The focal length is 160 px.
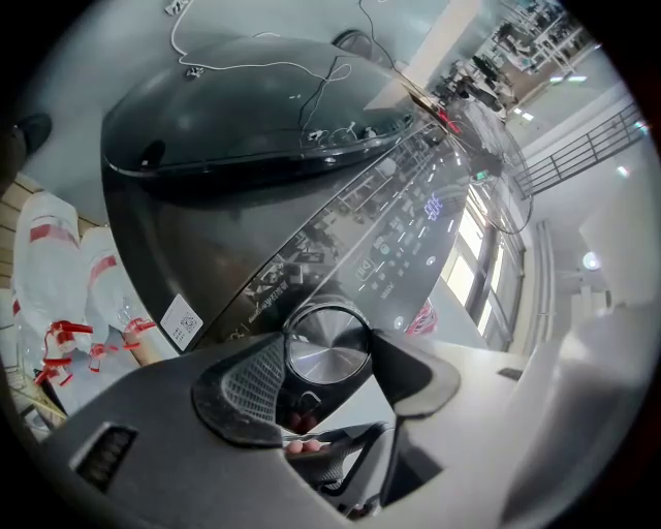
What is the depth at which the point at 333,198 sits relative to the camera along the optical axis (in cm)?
12.0

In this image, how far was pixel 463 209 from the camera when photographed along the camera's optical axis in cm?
18.5

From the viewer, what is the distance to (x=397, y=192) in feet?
0.460

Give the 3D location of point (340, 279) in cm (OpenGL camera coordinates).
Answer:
(0.8, -1.5, -11.4)

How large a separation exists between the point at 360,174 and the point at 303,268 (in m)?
0.099

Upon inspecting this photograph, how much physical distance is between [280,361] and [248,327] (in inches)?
1.29

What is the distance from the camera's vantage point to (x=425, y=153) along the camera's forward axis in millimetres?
174

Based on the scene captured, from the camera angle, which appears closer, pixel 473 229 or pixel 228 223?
pixel 228 223

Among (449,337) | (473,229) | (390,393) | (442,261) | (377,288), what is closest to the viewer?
(390,393)

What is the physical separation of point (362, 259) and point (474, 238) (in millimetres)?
2985

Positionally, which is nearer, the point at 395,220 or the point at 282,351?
the point at 282,351

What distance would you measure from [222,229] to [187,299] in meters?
0.056

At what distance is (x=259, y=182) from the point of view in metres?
0.098

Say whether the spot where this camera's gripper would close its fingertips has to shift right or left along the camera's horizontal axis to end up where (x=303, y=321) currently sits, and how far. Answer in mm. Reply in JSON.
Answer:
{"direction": "left", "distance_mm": 25}

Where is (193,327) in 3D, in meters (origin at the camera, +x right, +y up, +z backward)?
(-0.097, -0.049, -0.085)

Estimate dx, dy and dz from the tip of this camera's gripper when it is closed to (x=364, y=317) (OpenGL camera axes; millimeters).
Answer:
(18, 9, -3)

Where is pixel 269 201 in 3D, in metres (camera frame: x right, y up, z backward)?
(-0.045, 0.042, -0.106)

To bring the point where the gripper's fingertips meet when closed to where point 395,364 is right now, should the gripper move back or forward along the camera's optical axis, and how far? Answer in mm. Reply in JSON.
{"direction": "back", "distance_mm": 44}

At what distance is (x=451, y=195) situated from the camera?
0.178 m

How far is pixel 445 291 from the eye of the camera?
1142 millimetres

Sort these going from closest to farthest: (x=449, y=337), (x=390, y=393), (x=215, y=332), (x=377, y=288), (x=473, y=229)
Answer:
(x=390, y=393) < (x=215, y=332) < (x=377, y=288) < (x=449, y=337) < (x=473, y=229)

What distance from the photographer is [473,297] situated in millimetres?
1678

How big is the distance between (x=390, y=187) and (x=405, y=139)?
0.099 metres

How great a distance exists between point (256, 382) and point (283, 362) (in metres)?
0.041

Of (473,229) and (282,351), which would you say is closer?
(282,351)

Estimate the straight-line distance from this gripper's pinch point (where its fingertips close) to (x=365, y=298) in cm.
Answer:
3.1

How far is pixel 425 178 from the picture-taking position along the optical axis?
161 millimetres
